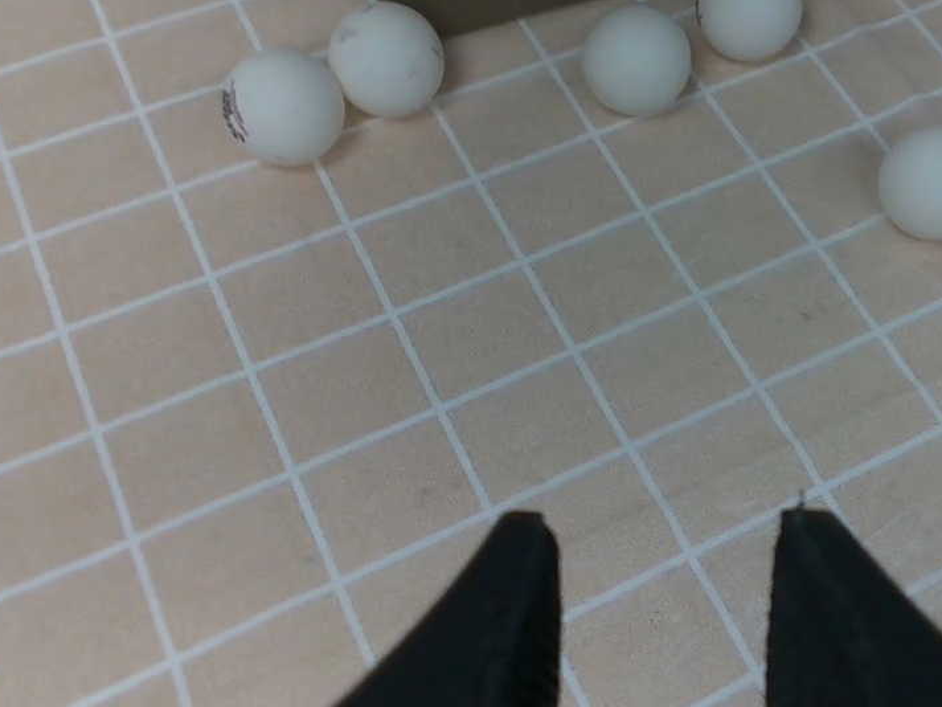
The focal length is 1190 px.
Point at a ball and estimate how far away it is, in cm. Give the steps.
Position in the image: (940, 166)
Endpoints: (938, 126), (938, 241)
Apparent span = 241 - 126 = 115 px
Actual span ≈ 3.9 cm
Depth = focal length · actual span / apparent span = 1190 · 3.9 / 115 = 40.4 cm
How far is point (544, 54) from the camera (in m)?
0.46
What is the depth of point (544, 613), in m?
0.10
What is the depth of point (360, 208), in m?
0.42
